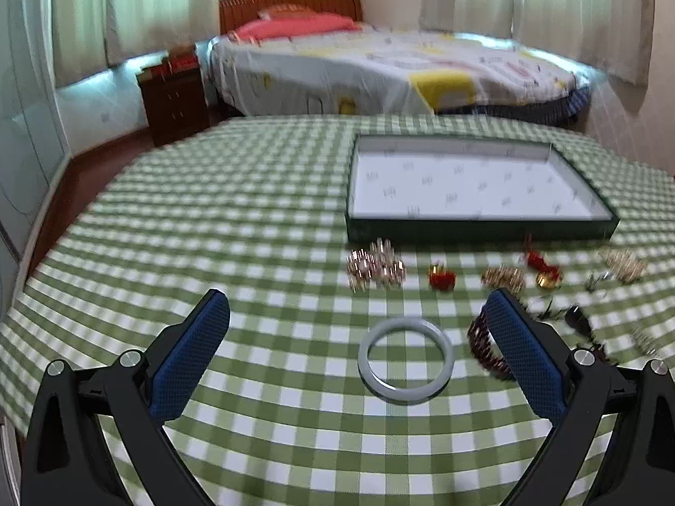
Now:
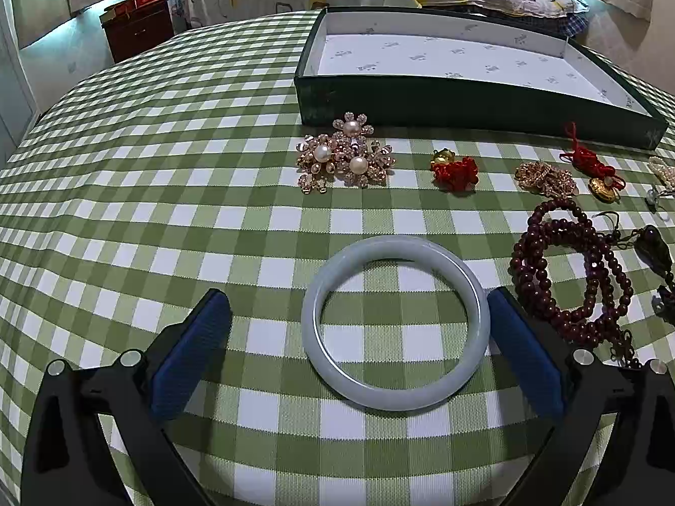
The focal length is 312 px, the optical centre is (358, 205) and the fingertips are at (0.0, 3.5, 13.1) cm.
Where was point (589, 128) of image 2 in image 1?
[546, 235]
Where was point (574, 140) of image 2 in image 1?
[529, 247]
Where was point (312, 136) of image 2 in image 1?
[356, 253]
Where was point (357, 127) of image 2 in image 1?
[384, 250]
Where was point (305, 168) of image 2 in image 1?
[353, 275]
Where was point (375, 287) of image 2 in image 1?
[393, 343]
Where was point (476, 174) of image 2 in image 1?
[455, 280]
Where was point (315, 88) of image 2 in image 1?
[359, 223]
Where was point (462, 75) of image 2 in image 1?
[457, 201]
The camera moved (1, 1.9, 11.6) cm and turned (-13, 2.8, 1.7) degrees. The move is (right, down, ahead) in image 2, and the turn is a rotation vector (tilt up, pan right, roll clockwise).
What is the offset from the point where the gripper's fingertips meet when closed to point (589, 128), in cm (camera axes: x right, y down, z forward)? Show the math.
In image 1: (546, 235)
Lens distortion: too large to triangulate
Estimated depth ~ 18.8 cm
Right of the camera ~ 18.0 cm
Down from the camera ~ -6.0 cm
From the fingertips = (right, down, depth) - fingertips = (18.0, -6.0, 18.8) - (0.0, 3.5, 13.1) = (18.0, -9.5, 5.7) cm
Between the fingers? no
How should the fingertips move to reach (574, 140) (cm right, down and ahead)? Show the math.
In image 1: (529, 247)
Lens distortion: too large to triangulate
Estimated depth ~ 17.3 cm
Right of the camera ~ 14.8 cm
Down from the camera ~ -4.4 cm
From the fingertips = (right, down, depth) - fingertips = (14.8, -4.4, 17.3) - (0.0, 3.5, 13.1) = (14.8, -7.9, 4.2) cm
Between the fingers? no
